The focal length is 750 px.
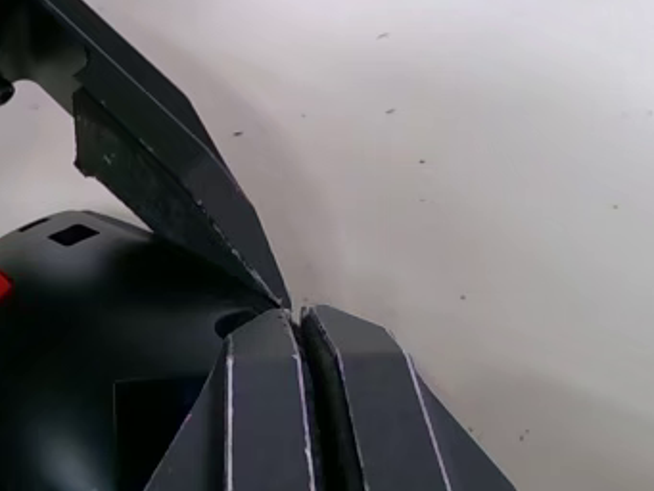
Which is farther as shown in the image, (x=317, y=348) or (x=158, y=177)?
(x=158, y=177)

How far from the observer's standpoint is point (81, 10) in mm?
126

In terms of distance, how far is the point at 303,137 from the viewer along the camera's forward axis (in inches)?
6.99

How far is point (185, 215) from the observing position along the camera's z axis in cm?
12.2

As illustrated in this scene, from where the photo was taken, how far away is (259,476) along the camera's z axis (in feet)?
0.199

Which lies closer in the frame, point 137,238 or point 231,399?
point 231,399

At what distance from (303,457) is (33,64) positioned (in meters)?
0.100

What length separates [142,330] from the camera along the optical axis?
11.1cm

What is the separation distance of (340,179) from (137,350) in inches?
2.88

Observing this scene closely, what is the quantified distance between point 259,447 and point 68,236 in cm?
8.3

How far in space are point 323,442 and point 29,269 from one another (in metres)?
0.075

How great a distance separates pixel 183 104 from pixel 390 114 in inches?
2.68

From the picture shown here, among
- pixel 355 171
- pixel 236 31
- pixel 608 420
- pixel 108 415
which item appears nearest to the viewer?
pixel 108 415

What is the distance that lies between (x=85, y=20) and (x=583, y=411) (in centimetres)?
10.7

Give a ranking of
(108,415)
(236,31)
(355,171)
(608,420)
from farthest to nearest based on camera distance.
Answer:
(236,31), (355,171), (608,420), (108,415)

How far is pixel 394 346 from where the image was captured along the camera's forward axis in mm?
79

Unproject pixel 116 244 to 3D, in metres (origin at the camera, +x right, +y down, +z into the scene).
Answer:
(-0.037, 0.000, 0.130)

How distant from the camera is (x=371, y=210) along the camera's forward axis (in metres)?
0.162

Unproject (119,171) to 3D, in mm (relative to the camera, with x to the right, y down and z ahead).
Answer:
(-37, -13, 131)

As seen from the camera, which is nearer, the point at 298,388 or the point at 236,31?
the point at 298,388

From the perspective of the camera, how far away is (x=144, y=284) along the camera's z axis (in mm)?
120

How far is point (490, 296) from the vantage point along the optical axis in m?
0.147

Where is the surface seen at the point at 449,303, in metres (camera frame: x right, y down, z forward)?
(0.023, 0.011, 0.146)
